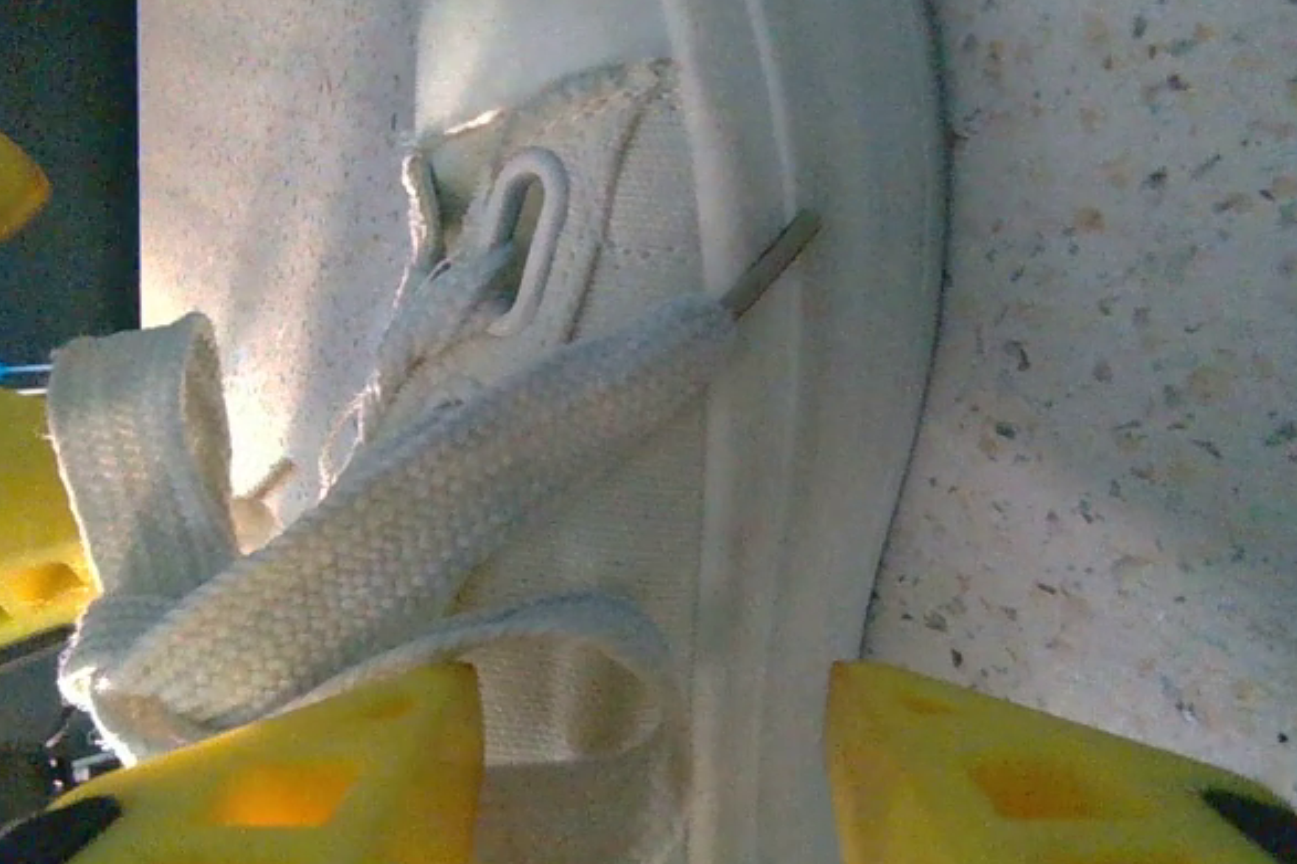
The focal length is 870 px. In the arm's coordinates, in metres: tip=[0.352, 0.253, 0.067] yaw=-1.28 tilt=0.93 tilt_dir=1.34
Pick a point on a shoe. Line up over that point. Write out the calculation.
Shoe: pixel (624, 443)
Where the gripper would land: (939, 600)
Error right in the image ≈ -0.012 m
Error up in the image ≈ 0.027 m
Image right, in the arm's axes = (cos(yaw), sin(yaw)) = (cos(-1.28), sin(-1.28)) = (0.287, -0.958)
Image up, in the arm's axes = (-sin(yaw), cos(yaw)) = (0.958, 0.287)
Move = error right × image right + error up × image up = -0.012 × (0.287, -0.958) + 0.027 × (0.958, 0.287) = (0.022, 0.019) m
Target = tip + move = (0.352, 0.253) + (0.022, 0.019) = (0.374, 0.272) m
Length of the move = √(0.022² + 0.019²) = 0.029 m
Already lined up (within 0.02 m)? 0.029 ≥ 0.02, so no
